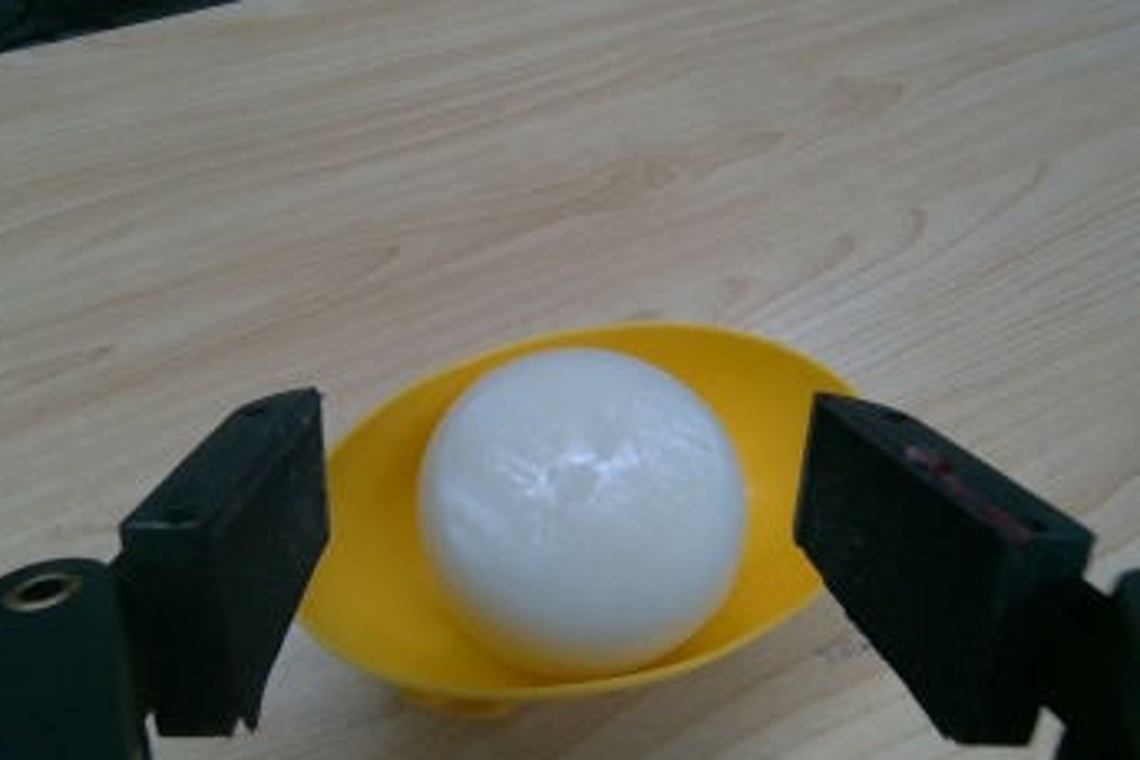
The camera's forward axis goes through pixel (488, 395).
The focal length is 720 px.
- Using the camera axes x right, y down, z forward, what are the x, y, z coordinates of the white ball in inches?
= (0.7, 0.7, 5.3)
